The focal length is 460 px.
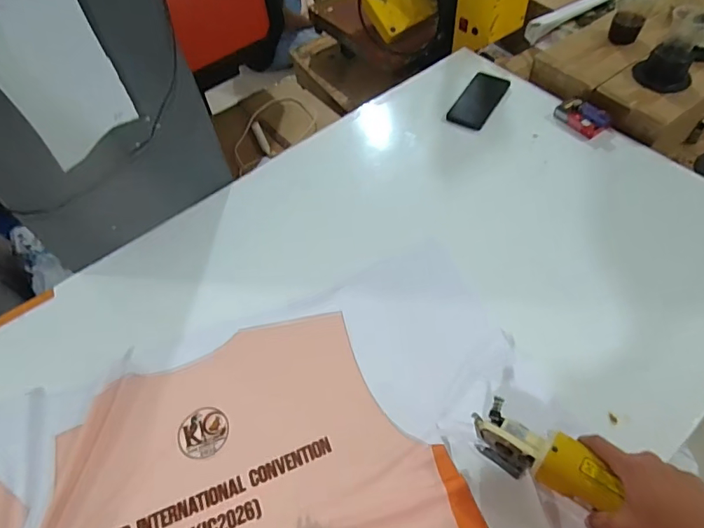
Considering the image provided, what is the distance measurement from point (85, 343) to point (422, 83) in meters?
0.818

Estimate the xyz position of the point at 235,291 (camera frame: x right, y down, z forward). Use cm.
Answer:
(-19.9, 4.7, 80.0)

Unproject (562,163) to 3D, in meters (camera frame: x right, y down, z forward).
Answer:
(0.399, -0.191, 0.867)

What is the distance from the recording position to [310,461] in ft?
2.017

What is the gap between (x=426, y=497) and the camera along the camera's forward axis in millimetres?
581

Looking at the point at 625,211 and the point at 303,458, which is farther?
the point at 625,211

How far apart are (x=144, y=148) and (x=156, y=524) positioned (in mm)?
537

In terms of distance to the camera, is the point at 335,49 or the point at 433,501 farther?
the point at 335,49

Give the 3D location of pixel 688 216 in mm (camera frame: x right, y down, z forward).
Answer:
(567, -81, 770)

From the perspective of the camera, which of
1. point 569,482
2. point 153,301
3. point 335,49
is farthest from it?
point 335,49

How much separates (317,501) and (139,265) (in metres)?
0.477

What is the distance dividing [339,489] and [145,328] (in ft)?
1.273

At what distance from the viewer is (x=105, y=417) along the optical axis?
2.157 ft

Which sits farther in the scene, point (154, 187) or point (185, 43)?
point (185, 43)

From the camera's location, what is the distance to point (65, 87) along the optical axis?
0.604 m

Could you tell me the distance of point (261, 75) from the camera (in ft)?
7.693

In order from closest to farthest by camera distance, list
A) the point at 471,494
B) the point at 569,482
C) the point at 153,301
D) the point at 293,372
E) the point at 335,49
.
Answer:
the point at 569,482, the point at 471,494, the point at 293,372, the point at 153,301, the point at 335,49

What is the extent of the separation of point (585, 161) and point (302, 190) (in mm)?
534

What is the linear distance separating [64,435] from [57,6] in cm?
55.6

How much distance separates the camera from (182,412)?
0.655 m

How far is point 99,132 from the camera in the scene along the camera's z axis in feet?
2.144

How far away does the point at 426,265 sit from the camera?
84.3 cm

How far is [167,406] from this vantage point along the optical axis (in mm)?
660
